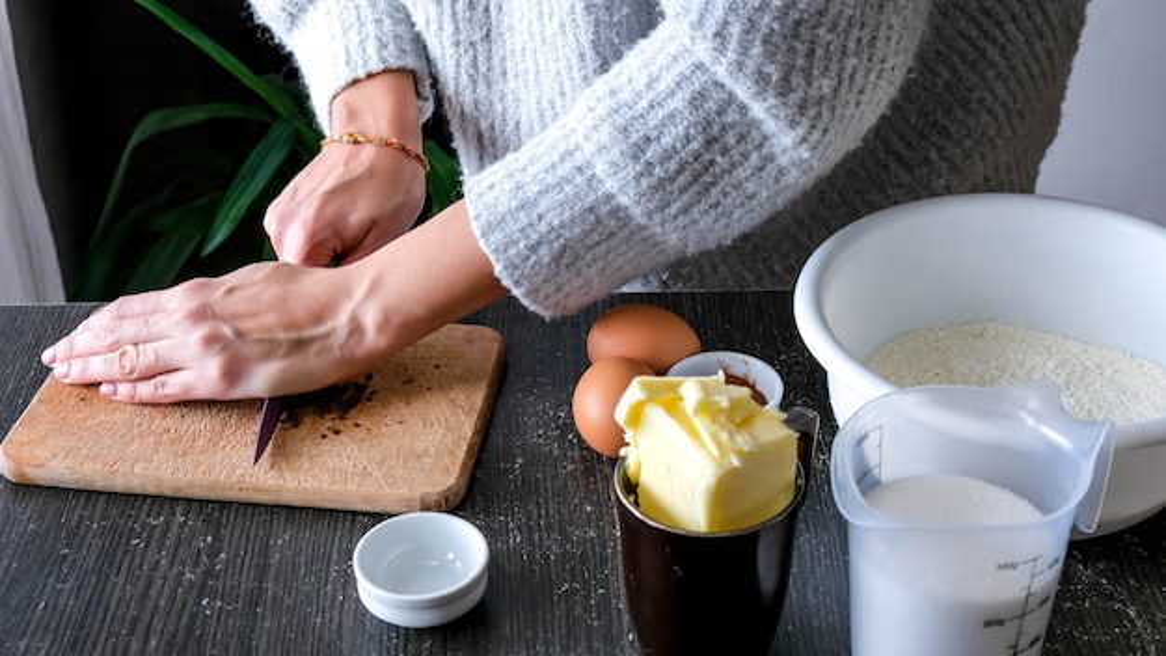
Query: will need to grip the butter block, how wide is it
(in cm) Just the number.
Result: 7
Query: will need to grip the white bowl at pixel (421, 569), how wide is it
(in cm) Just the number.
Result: 6
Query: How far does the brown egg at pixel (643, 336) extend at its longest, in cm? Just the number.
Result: 6
